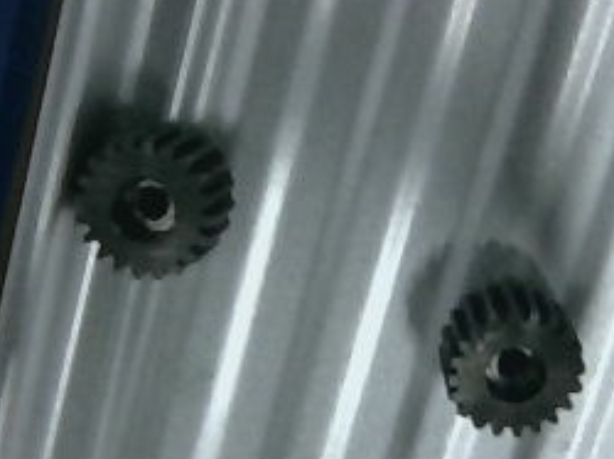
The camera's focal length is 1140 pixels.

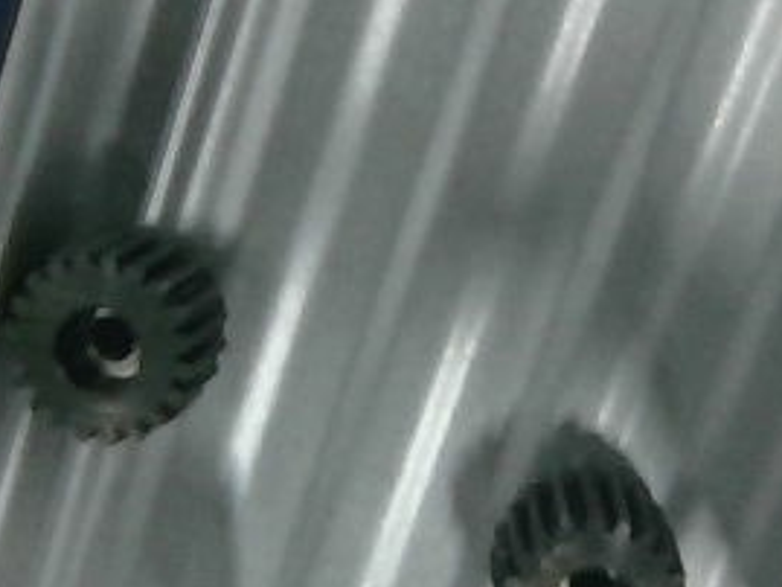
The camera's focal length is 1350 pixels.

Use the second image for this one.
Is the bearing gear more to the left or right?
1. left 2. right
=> 1.
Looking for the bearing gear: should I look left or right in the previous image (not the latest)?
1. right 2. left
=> 1.
